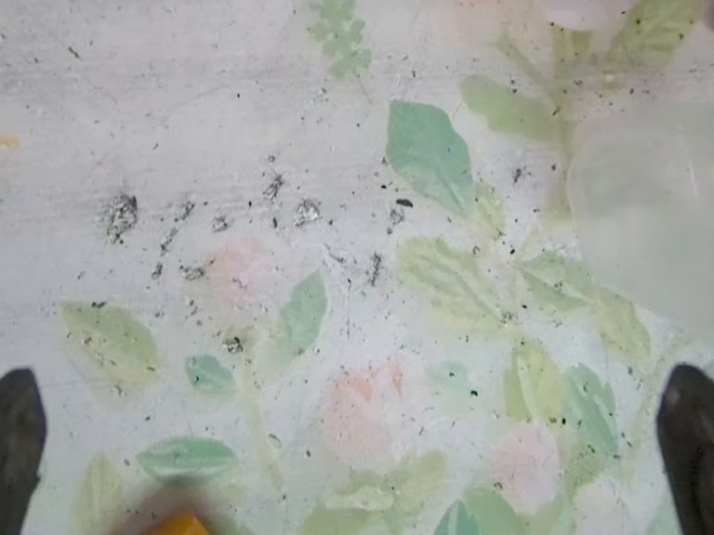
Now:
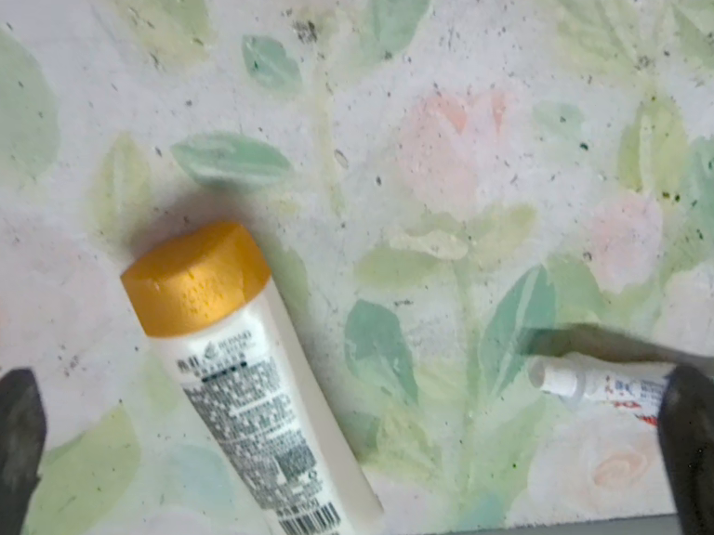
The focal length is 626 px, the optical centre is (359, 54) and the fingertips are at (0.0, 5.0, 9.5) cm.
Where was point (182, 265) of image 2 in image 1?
out of view
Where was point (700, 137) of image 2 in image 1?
[570, 367]
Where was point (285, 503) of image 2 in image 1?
out of view
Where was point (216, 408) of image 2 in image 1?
out of view
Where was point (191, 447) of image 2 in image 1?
out of view
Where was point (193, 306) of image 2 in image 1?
out of view
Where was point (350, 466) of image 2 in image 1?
out of view
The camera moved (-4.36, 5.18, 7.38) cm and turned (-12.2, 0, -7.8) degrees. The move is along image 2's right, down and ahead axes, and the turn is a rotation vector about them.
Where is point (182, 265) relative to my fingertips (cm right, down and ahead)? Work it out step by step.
Same point in image 1: out of view, so can't triangulate
Estimated depth ≈ 17.9 cm
Right of the camera ≈ -5.0 cm
Down from the camera ≈ 5.7 cm
From the fingertips = (right, down, depth) − fingertips = (-5.0, 5.7, 17.9) − (0.0, 5.0, 9.5) = (-5.0, 0.7, 8.4) cm
Between the fingers? no
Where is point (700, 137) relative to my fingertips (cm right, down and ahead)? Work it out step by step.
Same point in image 1: (570, 367)
Lens distortion: small
Without the rotation = (570, 367) rotated by (12.2, 0, 7.8) degrees = (521, 238)
Parallax in x = 521 − 700 = -179 px
Pixels from centre = 521 − 359 = 162 px
Depth = (focal length × move right − pixels from centre × move ahead) ÷ parallax = (626 × (-4.36) − 162 × 7.38) ÷ (-179) = (-2729.36 − 1195.56) ÷ (-179) = -3924.92 ÷ (-179) = 21.9 cm
Right of the camera = (x − centre x) × depth ÷ focal length = (700 − 359) × 21.9 ÷ 626 = 11.9 cm
Down from the camera = (y − centre y) × depth ÷ focal length = (137 − 54) × 21.9 ÷ 626 = 2.9 cm
From the fingertips = (right, down, depth) − fingertips = (11.9, 2.9, 21.9) − (0.0, 5.0, 9.5) = (11.9, -2.1, 12.4) cm
Between the fingers? no
